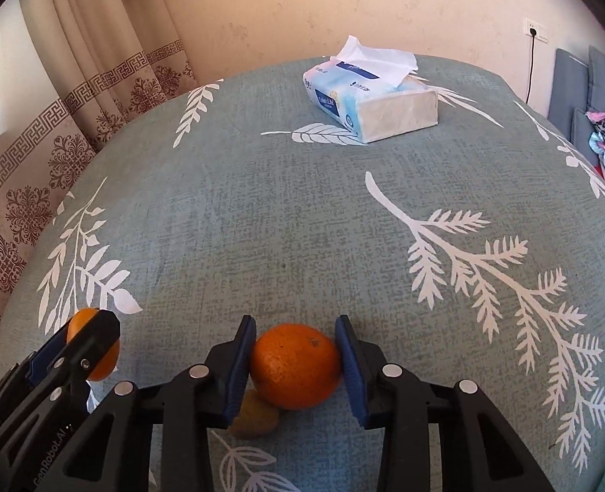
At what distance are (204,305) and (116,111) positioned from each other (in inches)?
23.43

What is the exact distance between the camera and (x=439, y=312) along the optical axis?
0.386ft

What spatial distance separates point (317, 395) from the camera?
8.8cm

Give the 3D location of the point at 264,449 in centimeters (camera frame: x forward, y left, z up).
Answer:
(9.3, 1.7, -9.6)

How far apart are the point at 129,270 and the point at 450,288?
229mm

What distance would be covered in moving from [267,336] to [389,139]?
19.4 cm

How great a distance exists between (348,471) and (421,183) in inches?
7.20

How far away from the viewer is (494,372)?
0.299 feet

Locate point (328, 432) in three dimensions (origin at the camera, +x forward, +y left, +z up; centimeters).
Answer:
(9.5, -1.3, -8.5)

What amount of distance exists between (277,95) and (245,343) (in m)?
0.317

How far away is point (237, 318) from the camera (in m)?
0.139

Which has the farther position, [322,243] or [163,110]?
[163,110]

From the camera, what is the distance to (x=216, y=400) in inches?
2.56

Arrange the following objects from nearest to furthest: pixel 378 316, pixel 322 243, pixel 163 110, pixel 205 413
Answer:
1. pixel 205 413
2. pixel 378 316
3. pixel 322 243
4. pixel 163 110

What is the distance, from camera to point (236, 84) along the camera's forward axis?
1.095ft

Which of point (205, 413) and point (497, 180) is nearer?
point (205, 413)

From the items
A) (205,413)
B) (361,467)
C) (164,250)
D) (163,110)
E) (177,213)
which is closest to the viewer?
(205,413)

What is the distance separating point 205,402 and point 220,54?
42.43 inches

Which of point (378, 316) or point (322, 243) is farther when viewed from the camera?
point (322, 243)

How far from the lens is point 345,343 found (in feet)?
0.322

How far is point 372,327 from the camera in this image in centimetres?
12.1

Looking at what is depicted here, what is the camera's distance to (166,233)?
0.631 ft

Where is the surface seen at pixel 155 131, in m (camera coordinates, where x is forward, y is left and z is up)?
(0.332, 0.230, 0.184)
